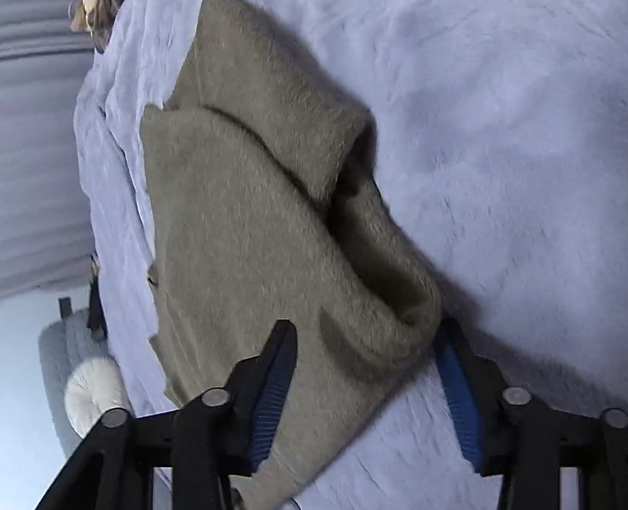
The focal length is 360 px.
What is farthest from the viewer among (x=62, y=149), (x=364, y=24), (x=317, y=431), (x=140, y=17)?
(x=62, y=149)

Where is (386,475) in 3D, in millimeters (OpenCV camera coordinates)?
(32, 109, 148)

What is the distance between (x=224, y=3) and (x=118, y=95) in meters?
0.33

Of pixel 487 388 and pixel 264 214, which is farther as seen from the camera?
pixel 264 214

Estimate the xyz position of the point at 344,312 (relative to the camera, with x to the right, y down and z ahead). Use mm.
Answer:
(10, 20, 123)

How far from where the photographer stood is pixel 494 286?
91mm

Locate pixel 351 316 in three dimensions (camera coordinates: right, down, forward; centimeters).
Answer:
(1.2, 2.1, 11.9)

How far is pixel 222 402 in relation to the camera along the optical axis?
79 mm

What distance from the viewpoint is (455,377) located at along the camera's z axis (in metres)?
0.09

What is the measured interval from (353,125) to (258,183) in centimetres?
5.3

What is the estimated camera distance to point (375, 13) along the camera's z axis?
102 mm

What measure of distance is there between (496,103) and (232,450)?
10.8 cm

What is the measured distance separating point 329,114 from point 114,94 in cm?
42.2

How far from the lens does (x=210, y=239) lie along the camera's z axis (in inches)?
7.98

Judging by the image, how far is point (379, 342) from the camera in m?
0.11

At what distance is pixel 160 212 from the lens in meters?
0.28

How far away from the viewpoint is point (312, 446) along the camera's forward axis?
17.6 centimetres

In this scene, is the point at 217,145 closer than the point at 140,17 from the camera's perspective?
Yes

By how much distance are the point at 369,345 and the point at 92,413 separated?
56.82 inches

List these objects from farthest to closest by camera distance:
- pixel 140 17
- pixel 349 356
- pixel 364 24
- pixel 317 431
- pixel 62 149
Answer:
1. pixel 62 149
2. pixel 140 17
3. pixel 317 431
4. pixel 349 356
5. pixel 364 24

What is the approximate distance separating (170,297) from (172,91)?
0.17 metres

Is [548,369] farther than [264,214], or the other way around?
[264,214]

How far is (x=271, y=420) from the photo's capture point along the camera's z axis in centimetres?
8.7
